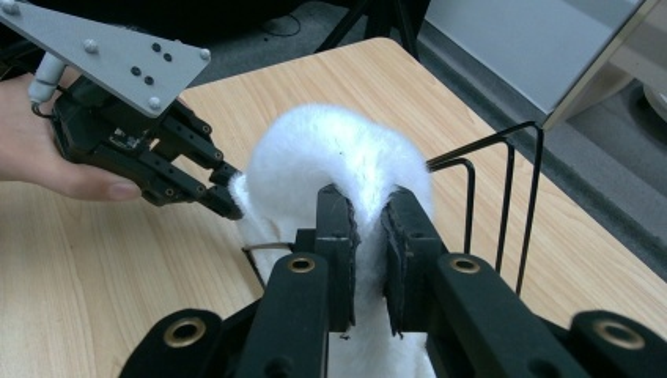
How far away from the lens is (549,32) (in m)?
1.166

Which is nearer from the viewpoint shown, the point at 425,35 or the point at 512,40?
the point at 512,40

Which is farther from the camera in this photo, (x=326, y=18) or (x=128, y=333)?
(x=326, y=18)

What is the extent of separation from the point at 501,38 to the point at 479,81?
19.5 centimetres

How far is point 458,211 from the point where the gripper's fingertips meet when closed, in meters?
0.284

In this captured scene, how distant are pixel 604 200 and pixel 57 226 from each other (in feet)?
4.801

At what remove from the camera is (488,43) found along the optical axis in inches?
53.92

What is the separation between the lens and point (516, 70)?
1.321 meters

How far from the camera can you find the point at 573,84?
1.178m

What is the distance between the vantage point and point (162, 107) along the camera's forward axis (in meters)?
0.176

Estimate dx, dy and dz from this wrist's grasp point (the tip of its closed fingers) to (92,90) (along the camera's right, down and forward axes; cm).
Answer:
(-13.4, -5.7, 6.4)

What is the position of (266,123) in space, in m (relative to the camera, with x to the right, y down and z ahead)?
(-0.080, -0.079, 0.414)

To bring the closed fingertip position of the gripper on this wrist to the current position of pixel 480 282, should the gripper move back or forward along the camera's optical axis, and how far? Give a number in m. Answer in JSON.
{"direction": "back", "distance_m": 0.048}

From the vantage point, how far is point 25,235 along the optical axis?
304mm

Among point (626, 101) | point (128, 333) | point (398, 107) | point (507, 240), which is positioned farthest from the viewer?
point (626, 101)

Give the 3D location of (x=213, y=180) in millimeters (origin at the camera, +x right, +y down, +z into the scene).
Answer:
(-96, -7, 274)

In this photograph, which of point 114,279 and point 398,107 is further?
point 398,107

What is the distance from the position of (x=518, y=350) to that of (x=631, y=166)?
1.641 meters

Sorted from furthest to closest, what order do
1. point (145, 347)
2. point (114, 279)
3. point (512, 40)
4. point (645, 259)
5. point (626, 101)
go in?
1. point (626, 101)
2. point (512, 40)
3. point (645, 259)
4. point (114, 279)
5. point (145, 347)

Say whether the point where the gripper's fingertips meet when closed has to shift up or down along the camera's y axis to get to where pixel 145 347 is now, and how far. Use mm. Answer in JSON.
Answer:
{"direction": "down", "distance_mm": 18}

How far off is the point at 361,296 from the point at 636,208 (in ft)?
4.862

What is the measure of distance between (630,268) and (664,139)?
1488mm

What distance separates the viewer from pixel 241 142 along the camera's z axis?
39.3cm

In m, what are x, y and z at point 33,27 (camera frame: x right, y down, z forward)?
(-0.128, -0.069, 0.146)

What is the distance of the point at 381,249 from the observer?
92 millimetres

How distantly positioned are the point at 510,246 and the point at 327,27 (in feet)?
5.108

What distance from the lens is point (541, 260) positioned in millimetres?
342
